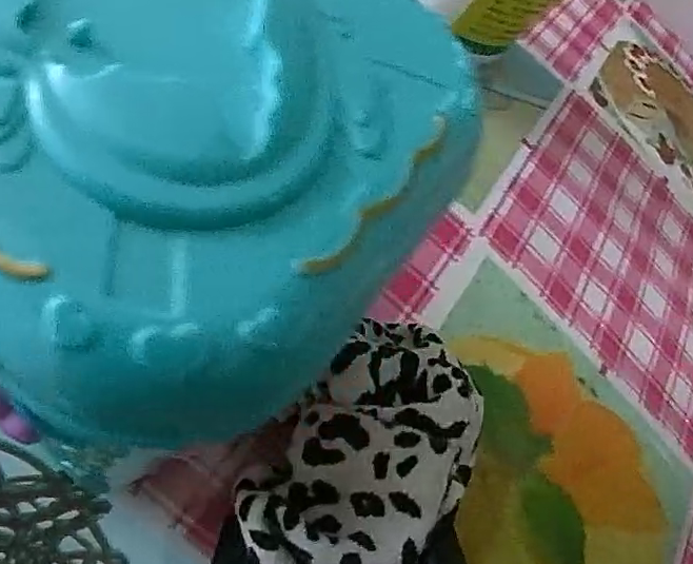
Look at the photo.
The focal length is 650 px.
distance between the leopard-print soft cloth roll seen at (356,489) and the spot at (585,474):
11.1 centimetres.
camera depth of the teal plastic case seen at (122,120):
5.8 centimetres.
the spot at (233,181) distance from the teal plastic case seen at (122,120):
1.2 centimetres.
